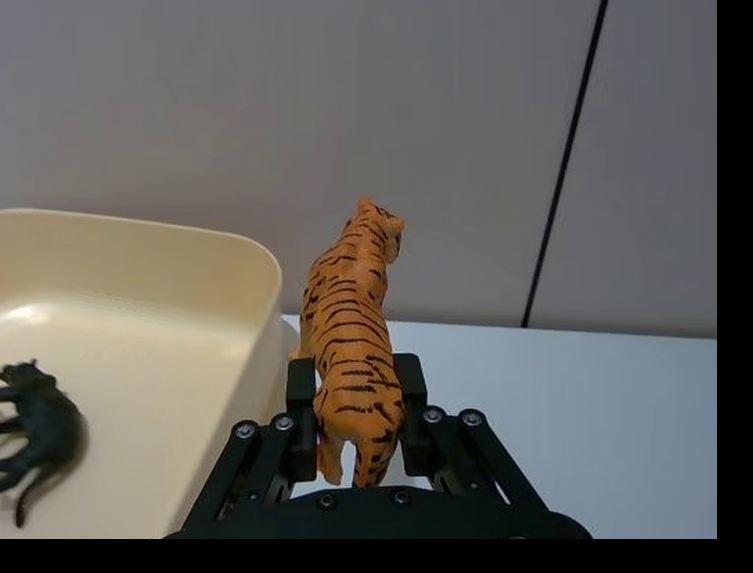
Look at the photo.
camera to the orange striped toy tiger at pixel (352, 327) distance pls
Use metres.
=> about 0.161 meters
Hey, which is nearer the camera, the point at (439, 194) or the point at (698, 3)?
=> the point at (698, 3)
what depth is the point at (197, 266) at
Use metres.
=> about 0.361 meters
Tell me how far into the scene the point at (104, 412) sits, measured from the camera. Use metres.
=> about 0.333 meters
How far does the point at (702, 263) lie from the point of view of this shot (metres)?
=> about 0.351 meters
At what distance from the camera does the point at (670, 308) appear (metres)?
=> about 0.378 meters
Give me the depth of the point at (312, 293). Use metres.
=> about 0.174 meters
